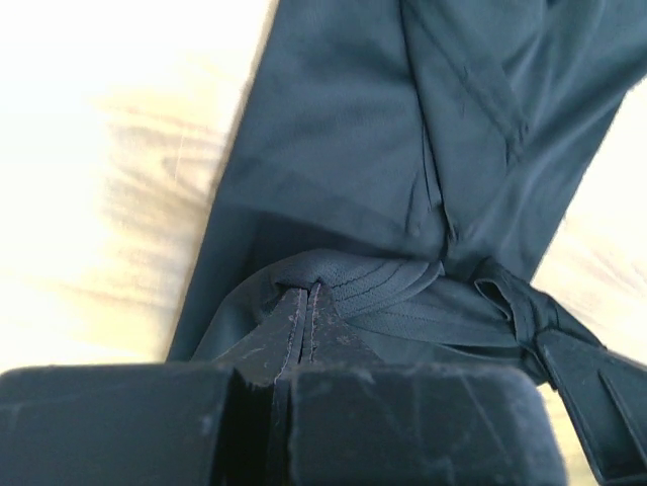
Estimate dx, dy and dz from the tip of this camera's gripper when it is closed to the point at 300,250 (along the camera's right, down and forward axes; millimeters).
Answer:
(-8, -15, 59)

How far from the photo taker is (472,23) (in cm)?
19.5

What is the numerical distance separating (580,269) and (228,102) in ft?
0.968

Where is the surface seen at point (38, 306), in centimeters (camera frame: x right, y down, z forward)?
(-12.4, 2.5, 16.9)

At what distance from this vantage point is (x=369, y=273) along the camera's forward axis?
186 millimetres

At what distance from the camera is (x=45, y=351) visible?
17.6 cm

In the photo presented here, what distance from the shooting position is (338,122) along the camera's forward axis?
193 mm

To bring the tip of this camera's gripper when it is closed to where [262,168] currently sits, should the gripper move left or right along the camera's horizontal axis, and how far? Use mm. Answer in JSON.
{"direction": "left", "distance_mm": 24}

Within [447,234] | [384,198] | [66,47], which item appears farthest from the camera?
[447,234]

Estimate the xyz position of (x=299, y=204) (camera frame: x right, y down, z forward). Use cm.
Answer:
(-1.3, -2.2, 19.9)

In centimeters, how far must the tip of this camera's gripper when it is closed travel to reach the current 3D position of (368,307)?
5.2

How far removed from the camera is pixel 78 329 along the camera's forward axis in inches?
7.04

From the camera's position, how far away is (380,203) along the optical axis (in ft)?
0.712

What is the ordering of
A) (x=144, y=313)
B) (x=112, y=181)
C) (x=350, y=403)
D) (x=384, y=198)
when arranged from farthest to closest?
(x=384, y=198) → (x=144, y=313) → (x=112, y=181) → (x=350, y=403)

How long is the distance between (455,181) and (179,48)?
152mm

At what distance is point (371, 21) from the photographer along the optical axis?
18.3 cm

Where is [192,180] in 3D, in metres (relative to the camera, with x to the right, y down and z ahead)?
(-0.060, -0.031, 0.177)

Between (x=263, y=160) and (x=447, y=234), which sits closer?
(x=263, y=160)

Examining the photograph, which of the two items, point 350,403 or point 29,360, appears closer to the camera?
point 350,403

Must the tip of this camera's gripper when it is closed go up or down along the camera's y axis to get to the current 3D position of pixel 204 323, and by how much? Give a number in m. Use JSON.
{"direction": "down", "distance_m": 0.022}

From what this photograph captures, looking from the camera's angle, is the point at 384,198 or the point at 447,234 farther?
the point at 447,234

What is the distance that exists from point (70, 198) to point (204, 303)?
7.4cm

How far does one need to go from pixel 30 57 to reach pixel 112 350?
127 mm

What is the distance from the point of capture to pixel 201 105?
0.169 metres

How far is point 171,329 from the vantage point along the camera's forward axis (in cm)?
19.6

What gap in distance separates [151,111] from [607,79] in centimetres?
26.9

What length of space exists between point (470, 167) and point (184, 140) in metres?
0.151
